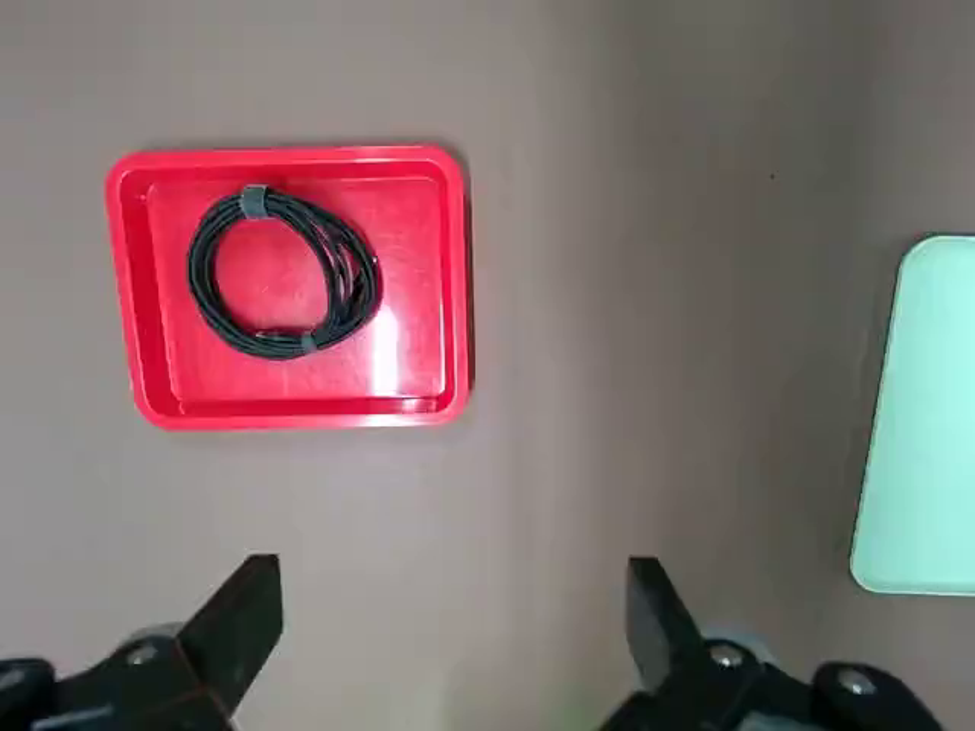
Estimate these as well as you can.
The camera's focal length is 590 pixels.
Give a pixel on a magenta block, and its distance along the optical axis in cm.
not found

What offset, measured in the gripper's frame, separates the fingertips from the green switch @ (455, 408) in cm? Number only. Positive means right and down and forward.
not in view

